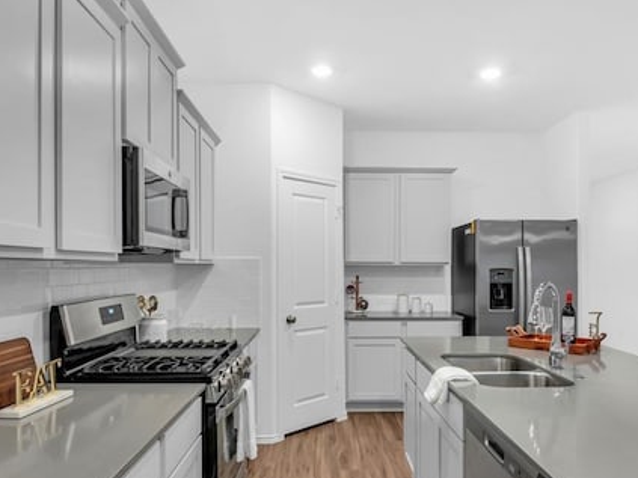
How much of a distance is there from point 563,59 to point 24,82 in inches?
126

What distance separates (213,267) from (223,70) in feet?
4.73

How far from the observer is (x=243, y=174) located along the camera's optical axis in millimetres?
3663

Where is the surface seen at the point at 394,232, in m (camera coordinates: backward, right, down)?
(-4.51, 0.73, -0.05)

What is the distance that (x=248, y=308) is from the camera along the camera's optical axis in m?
3.55

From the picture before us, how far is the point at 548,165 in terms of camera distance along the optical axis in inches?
187

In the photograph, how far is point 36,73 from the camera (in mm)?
1291

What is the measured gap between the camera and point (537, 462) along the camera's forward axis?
107 cm

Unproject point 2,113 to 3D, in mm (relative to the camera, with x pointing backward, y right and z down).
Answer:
(-1148, -746, -292)

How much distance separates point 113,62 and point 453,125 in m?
3.68

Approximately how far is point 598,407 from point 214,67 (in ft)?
10.2

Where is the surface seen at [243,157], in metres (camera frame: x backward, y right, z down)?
(-3.68, -0.58, -0.62)

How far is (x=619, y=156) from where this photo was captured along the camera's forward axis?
5728mm

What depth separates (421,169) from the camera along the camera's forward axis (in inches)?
176

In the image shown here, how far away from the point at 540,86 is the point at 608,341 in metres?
5.03

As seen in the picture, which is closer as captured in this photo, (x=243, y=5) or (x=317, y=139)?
(x=243, y=5)

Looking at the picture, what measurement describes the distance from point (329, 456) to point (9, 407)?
234 centimetres

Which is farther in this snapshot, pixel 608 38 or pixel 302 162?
pixel 302 162

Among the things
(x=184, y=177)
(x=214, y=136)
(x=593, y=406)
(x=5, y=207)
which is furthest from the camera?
(x=214, y=136)

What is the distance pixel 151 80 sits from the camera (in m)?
2.13

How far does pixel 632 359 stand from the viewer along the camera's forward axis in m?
2.28

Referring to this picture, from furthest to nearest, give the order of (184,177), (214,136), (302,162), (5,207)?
(302,162) → (214,136) → (184,177) → (5,207)

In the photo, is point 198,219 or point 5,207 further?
point 198,219
